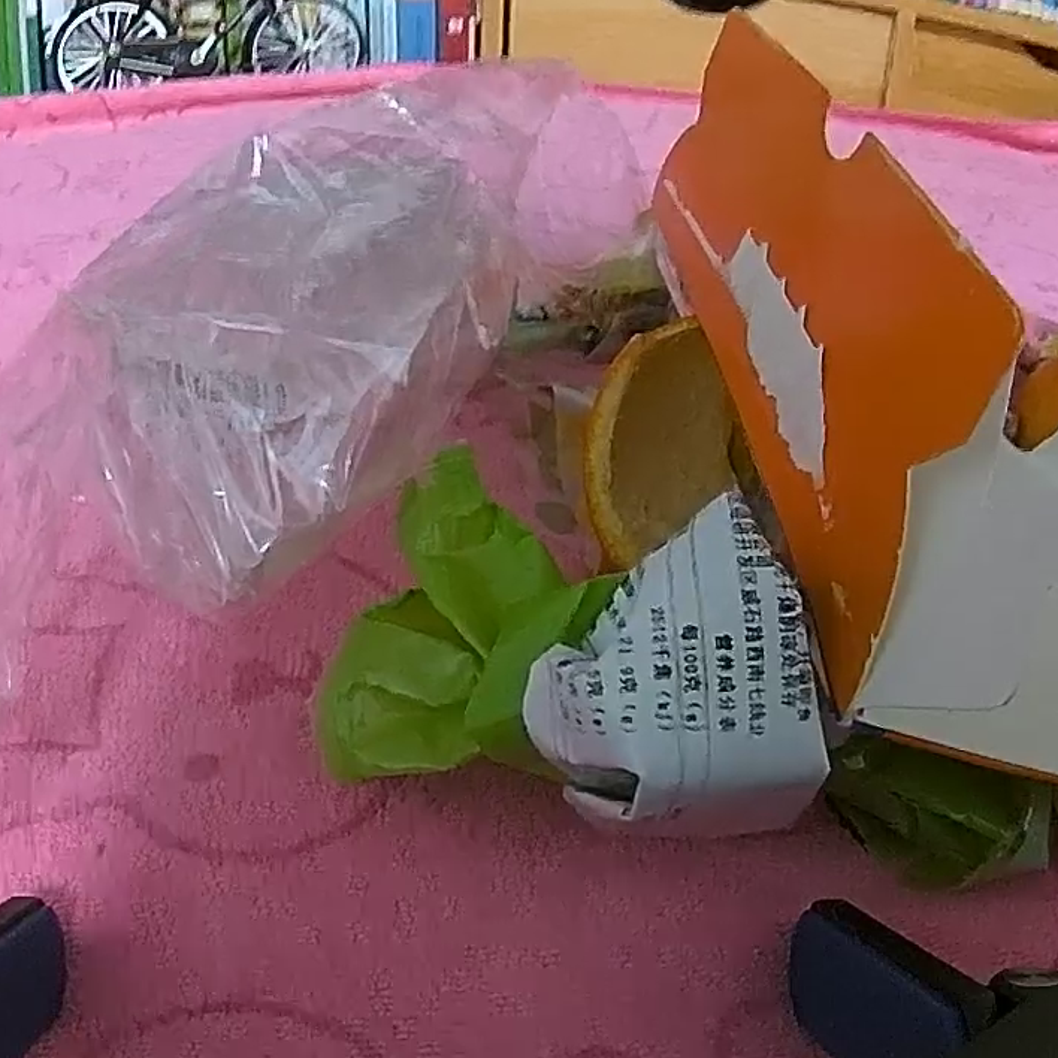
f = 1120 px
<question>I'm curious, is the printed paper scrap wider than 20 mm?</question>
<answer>yes</answer>
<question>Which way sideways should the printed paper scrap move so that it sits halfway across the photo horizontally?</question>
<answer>left</answer>
